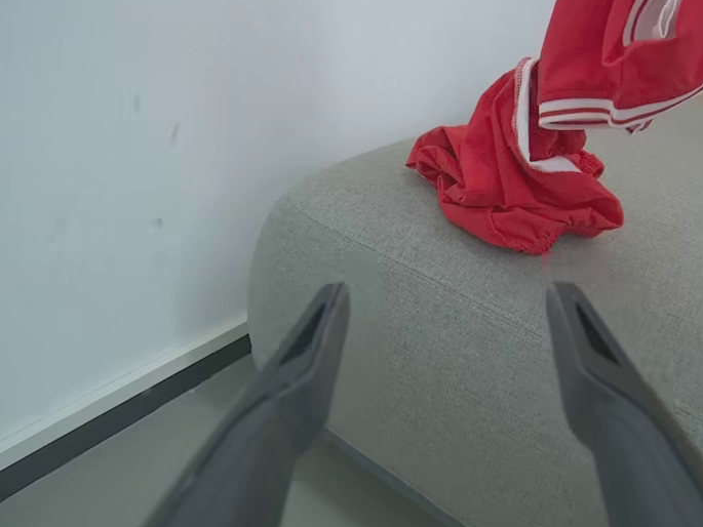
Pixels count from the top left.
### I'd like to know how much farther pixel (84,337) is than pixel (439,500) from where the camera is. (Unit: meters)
About 0.113 metres.

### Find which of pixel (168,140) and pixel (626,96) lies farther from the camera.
Pixel (168,140).

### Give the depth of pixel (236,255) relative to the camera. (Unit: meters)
About 0.664 metres.

